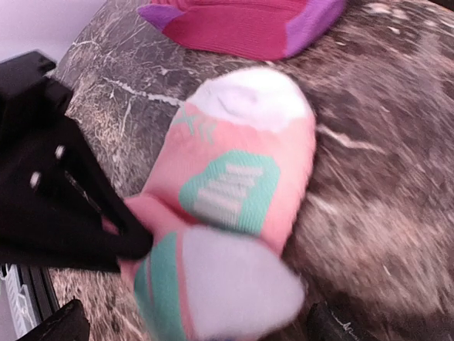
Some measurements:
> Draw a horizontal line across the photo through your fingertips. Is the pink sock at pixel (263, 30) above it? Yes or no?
Yes
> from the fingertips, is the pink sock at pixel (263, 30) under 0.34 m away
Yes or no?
Yes
